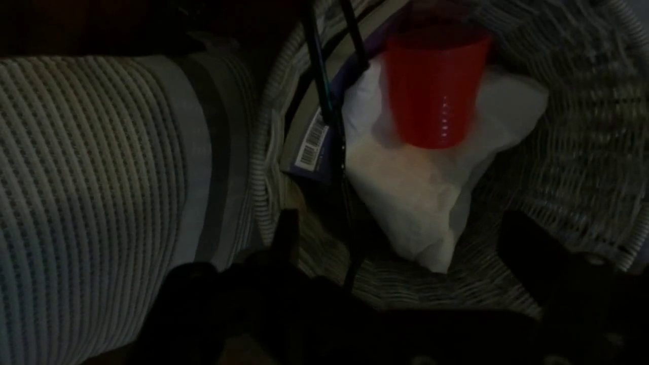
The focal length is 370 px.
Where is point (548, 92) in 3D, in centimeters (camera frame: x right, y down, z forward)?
(19.0, -7.9, 32.0)

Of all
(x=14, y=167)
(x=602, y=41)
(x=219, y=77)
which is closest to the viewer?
(x=14, y=167)

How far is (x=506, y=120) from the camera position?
0.325 metres

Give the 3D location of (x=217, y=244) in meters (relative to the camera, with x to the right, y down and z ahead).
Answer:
(-0.110, 0.060, 0.370)

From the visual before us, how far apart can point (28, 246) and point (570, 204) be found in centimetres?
40.5

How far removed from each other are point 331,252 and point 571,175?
0.222m

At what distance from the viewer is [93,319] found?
294 mm

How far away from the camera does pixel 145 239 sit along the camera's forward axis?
0.297 metres

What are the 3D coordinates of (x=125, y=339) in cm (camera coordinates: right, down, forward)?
(-19.5, 15.0, 36.0)

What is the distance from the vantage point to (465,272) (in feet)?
1.186

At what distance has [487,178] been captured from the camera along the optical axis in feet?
1.342

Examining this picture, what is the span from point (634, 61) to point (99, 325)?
1.480ft

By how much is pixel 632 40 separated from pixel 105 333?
0.464m

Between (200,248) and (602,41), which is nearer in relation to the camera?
(602,41)

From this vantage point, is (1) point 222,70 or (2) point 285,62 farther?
(1) point 222,70

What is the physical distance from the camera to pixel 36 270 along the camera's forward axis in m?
0.230

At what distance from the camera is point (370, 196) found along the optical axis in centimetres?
33.3

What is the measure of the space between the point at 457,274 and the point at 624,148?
0.564 ft

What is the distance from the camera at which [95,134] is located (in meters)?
0.253

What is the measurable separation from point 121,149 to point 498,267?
335mm

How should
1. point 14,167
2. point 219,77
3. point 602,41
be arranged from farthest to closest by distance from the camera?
point 219,77
point 602,41
point 14,167

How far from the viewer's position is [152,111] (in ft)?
0.934

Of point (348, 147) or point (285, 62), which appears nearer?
point (285, 62)
